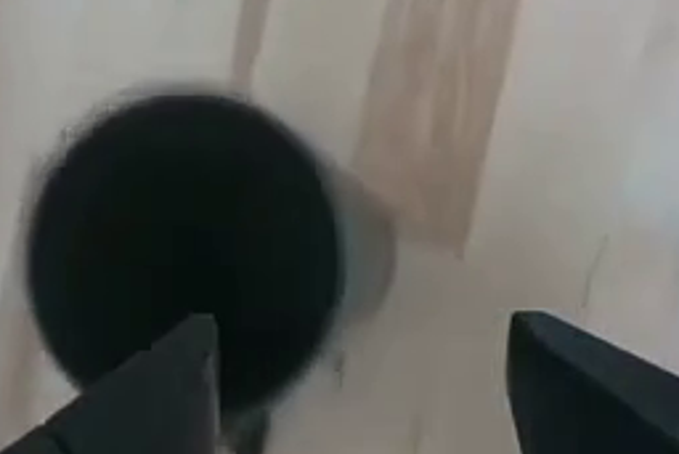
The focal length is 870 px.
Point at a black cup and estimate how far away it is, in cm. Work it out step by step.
Position in the image: (200, 219)
Opposite edges: (74, 141), (304, 372)
Span in the image = sqrt((304 - 74)^2 + (372 - 141)^2) = 326 px
Real span ≈ 7.0 cm
Distance from the camera = focal length * real span / span in the image = 870 * 7.0 / 326 = 18.7 cm
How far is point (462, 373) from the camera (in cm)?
29.7
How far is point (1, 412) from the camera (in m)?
0.345
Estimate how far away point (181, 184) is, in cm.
18.6
